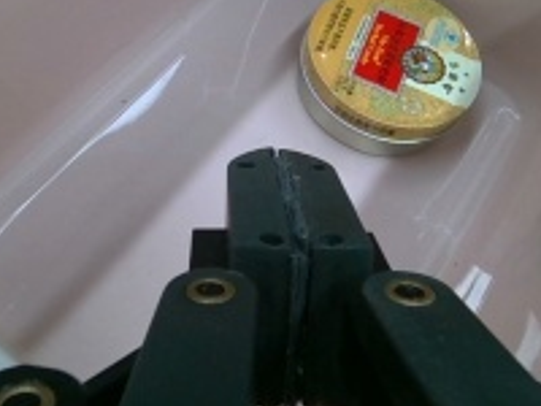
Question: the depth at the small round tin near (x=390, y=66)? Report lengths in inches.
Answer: Around 8.7 inches.

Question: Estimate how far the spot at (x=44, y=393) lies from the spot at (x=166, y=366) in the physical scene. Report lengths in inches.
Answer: Around 0.5 inches.

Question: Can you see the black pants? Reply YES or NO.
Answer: NO.

